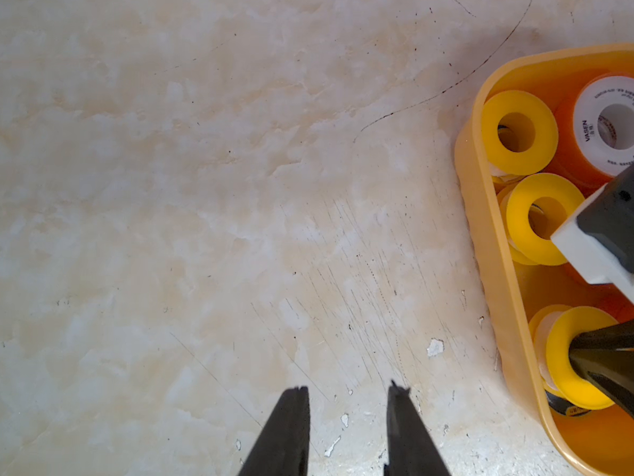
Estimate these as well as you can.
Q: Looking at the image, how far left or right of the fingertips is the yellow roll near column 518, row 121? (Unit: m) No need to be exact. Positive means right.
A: +0.13
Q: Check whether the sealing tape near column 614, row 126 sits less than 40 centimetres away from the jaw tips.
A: Yes.
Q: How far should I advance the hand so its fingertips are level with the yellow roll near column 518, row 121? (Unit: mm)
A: 191
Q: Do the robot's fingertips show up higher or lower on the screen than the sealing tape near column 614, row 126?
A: Lower.
